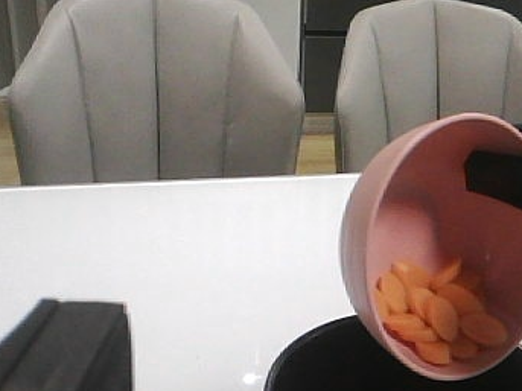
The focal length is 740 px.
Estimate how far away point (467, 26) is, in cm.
146.0
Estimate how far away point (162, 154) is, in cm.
138.2
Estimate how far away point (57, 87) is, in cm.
123.1
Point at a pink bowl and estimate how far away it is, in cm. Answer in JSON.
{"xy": [410, 210], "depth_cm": 41.7}
